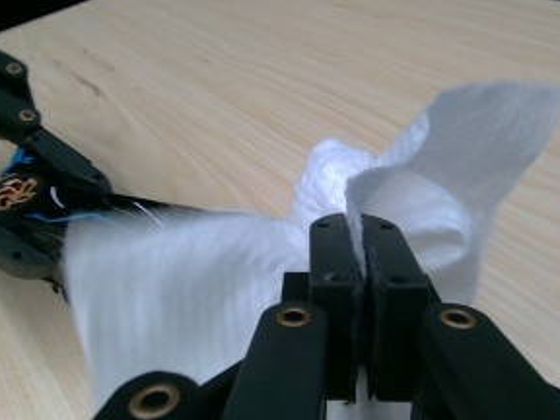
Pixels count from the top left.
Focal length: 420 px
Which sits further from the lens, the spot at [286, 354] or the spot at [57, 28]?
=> the spot at [57, 28]
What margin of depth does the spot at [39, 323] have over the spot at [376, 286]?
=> 12.0 centimeters
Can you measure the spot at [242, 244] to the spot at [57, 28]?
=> 38.2 centimeters
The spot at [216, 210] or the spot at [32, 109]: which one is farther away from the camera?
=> the spot at [216, 210]
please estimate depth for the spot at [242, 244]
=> 19.1 centimeters
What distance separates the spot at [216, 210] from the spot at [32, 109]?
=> 9.3 centimeters
